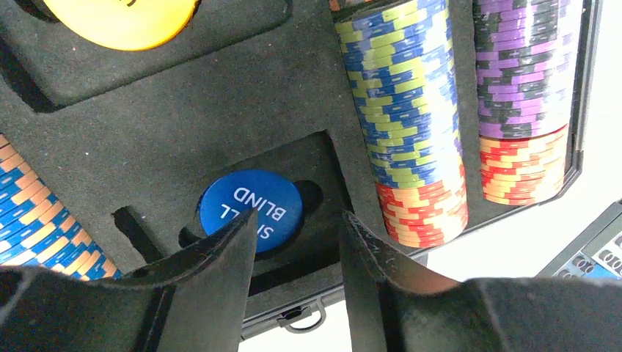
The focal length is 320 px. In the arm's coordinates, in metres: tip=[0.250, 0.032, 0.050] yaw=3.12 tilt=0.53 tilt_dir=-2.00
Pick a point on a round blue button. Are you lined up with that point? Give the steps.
Round blue button: at (251, 188)
Spot straight below the gripper: (295, 209)
Gap right in the picture: about -0.020 m
Gap up in the picture: about 0.014 m
Picture right, in the arm's axes = (cos(yaw), sin(yaw)) = (cos(3.12), sin(3.12)) = (-1.000, 0.022)
Picture up, in the arm's axes = (-sin(yaw), cos(yaw)) = (-0.022, -1.000)
Move = gap right * picture right + gap up * picture up = -0.020 * (-1.000, 0.022) + 0.014 * (-0.022, -1.000) = (0.020, -0.014) m
Goal = tip + move = (0.250, 0.032) + (0.020, -0.014) = (0.270, 0.018) m
Distance to move = sqrt(0.020^2 + (-0.014)^2) = 0.024 m
Lined up (within 0.02 m)? 0.024 >= 0.02, so no
